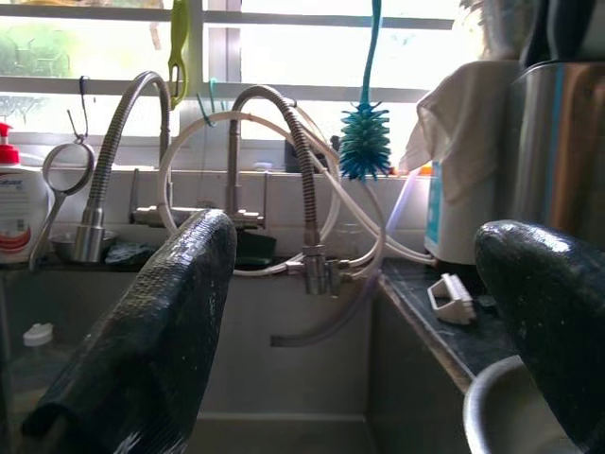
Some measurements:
sensor-to-spot at pixel (60,66) distance:
617 mm.
distance from the spot at pixel (11,385) to the spot at pixel (154,265):
561 mm.
distant one of the spot at pixel (154,265), the spot at pixel (352,32):
The spot at pixel (352,32).
